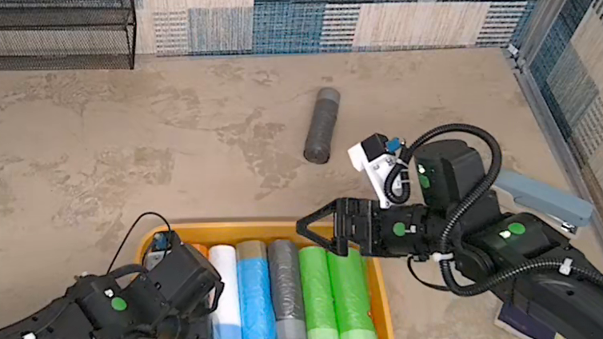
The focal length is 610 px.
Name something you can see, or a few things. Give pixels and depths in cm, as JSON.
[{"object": "green roll beside white", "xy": [321, 326], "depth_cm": 80.7}]
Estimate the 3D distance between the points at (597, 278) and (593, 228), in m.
0.602
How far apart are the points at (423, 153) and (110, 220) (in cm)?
53.9
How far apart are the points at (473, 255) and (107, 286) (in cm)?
35.8
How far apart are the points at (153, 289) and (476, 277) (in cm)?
32.1
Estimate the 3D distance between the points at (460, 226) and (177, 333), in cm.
32.9
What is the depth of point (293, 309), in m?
0.816
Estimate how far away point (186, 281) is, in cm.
62.3
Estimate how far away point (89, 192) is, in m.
1.042
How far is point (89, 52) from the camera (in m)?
1.248
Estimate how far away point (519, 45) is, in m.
1.246
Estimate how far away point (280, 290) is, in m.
0.843
